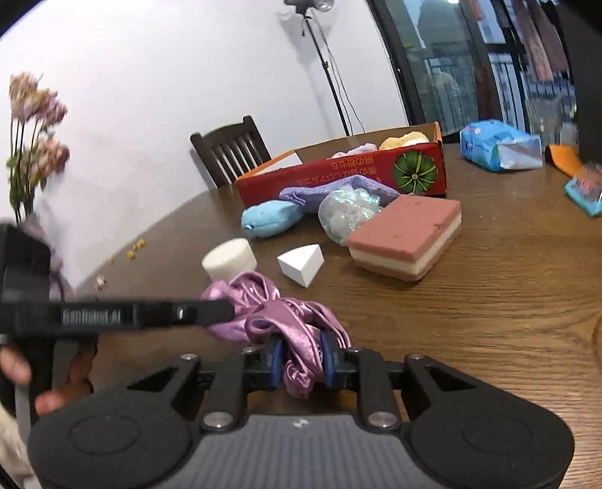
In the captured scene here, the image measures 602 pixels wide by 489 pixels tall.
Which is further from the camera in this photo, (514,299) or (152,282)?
(152,282)

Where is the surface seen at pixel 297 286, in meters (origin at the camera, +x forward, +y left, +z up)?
(0.262, 0.004, -0.014)

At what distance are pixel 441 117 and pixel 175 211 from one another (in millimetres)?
1806

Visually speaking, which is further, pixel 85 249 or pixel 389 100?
pixel 389 100

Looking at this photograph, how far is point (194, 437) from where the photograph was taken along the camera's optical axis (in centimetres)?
4.9

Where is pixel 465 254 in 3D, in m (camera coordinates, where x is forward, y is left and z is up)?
(0.215, -0.143, 0.015)

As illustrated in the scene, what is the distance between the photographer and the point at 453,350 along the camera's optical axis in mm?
147

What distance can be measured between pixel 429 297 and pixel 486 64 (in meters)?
1.928

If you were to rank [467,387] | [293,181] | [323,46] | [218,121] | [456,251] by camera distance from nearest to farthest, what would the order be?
[467,387], [456,251], [293,181], [218,121], [323,46]

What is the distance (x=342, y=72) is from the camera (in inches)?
59.17

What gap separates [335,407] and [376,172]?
0.290 meters

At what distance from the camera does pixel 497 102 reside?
3.576 ft

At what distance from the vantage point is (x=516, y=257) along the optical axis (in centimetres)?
18.5

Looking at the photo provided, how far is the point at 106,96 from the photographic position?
630 mm

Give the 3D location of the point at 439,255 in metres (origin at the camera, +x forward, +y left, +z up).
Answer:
(0.217, -0.116, 0.013)

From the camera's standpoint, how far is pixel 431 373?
82mm

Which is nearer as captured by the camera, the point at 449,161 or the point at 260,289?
the point at 260,289

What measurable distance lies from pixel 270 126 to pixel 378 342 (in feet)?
4.840

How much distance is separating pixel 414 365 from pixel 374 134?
1.753 feet

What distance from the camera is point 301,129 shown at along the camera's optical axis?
1.617m

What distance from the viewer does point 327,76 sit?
56.33 inches

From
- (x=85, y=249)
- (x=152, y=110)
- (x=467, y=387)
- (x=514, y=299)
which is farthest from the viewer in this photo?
(x=152, y=110)

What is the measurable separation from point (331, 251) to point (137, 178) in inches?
32.73
